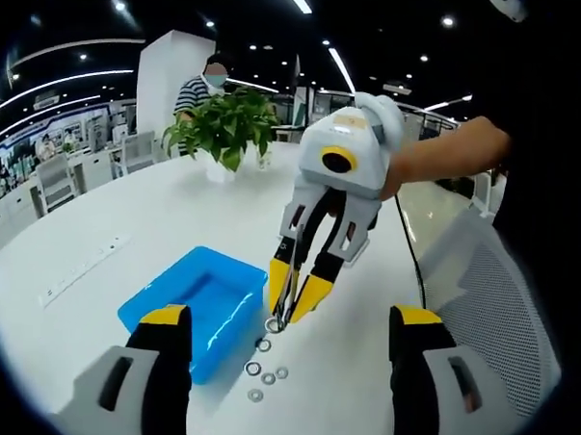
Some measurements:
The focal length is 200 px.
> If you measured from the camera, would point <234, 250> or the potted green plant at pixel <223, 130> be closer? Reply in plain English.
Looks like point <234, 250>.
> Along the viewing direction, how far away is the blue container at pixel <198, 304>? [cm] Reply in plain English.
Depth: 24.5 cm.
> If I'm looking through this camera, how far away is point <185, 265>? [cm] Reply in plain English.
Approximately 25.6 cm.
